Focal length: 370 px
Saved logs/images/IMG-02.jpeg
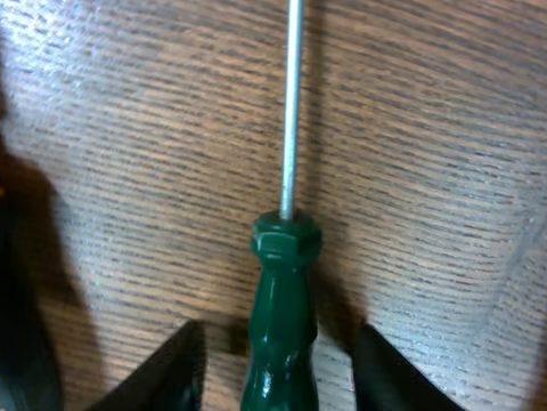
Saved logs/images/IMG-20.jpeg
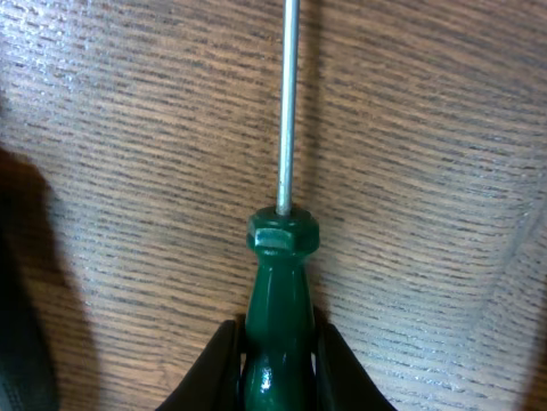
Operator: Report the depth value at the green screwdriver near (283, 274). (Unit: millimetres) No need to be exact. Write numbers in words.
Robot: Seventy-eight millimetres.
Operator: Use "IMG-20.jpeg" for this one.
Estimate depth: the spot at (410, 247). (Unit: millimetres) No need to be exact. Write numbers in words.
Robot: Eighty-nine millimetres.
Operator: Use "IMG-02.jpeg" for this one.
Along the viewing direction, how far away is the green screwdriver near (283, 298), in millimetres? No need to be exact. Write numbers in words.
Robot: Seventy-nine millimetres.
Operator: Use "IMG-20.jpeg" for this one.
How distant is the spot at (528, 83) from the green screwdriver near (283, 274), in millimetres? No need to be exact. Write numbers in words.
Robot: Sixty-six millimetres.
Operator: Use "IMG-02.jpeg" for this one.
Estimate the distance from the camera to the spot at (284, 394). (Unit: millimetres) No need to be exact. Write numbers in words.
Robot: Eighty-three millimetres.
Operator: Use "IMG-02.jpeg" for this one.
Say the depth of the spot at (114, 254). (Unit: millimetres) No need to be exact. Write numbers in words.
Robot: Ninety-three millimetres.
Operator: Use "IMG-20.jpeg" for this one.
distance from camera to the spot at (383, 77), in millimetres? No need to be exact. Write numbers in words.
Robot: Seventy-seven millimetres.
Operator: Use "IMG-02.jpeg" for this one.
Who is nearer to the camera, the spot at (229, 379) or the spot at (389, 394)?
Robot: The spot at (389, 394).
